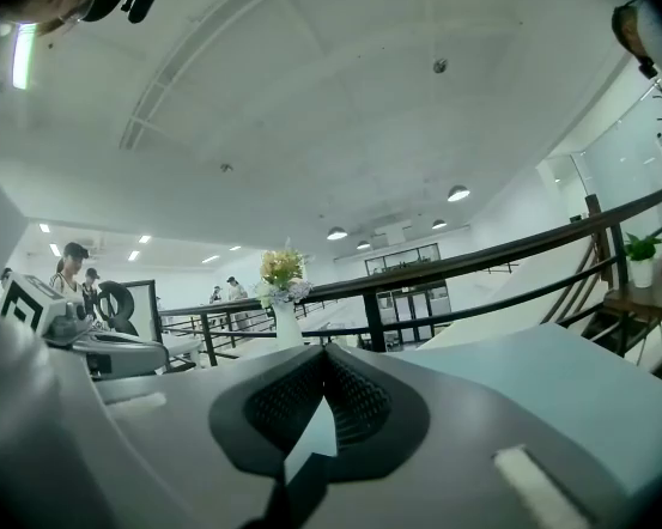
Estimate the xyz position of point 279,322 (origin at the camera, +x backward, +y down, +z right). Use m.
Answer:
(-0.600, 0.202, -0.178)

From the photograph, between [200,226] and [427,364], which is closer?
[427,364]

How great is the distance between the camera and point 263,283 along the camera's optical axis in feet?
1.932

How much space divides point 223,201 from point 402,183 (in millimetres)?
4275

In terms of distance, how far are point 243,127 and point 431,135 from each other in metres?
3.420

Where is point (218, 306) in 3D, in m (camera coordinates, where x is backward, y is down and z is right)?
(-1.206, 0.324, -0.838)

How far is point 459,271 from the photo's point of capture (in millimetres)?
643

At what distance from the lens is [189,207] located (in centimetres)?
247.4

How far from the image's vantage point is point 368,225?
6.420 metres

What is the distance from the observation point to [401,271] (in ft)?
2.414

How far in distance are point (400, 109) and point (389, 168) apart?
1.511 metres

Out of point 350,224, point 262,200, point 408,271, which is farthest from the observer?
point 350,224

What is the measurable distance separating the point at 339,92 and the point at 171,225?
3.230 meters

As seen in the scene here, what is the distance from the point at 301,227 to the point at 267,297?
15.708 ft

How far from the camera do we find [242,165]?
9.791 ft

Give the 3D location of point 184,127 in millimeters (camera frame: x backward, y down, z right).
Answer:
(-1822, -2035, -2190)

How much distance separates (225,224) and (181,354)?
2.684m

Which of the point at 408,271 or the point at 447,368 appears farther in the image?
the point at 408,271

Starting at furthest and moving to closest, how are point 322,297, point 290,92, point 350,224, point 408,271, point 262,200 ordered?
point 350,224, point 262,200, point 290,92, point 322,297, point 408,271

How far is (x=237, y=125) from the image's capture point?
84.72 inches

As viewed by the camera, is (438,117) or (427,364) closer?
(427,364)

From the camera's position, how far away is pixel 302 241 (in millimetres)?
5230

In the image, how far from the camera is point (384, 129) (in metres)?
2.716
